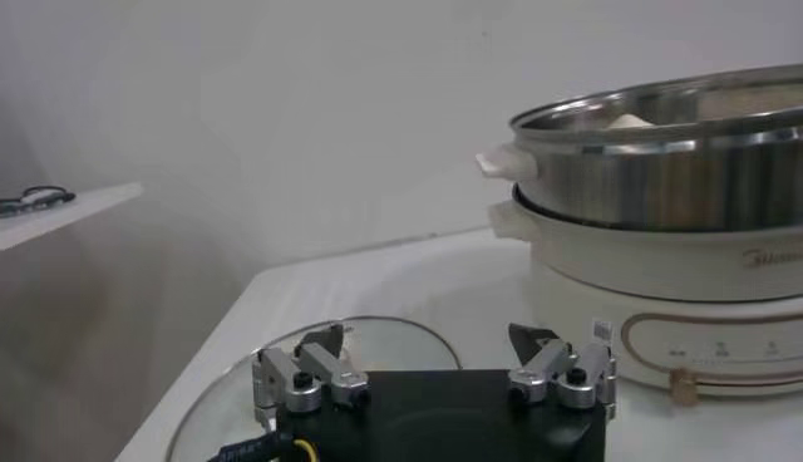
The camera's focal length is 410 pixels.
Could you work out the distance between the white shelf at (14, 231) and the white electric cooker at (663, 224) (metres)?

0.607 metres

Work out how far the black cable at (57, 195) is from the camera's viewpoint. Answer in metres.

0.554 metres

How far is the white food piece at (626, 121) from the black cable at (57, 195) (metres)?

0.721 metres

